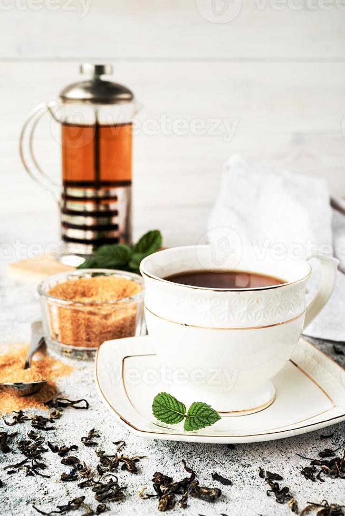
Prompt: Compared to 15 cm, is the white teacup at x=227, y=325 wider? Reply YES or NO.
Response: NO

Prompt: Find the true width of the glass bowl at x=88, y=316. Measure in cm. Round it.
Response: Somewhere near 7 cm.

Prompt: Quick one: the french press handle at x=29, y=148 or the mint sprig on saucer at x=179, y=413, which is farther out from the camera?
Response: The more distant is the french press handle.

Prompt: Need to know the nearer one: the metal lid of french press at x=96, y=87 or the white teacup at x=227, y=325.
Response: The white teacup sits closer.

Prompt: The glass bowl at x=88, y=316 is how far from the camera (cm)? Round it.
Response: That's 66 cm.

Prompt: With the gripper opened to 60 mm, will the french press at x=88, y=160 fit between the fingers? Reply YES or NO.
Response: NO

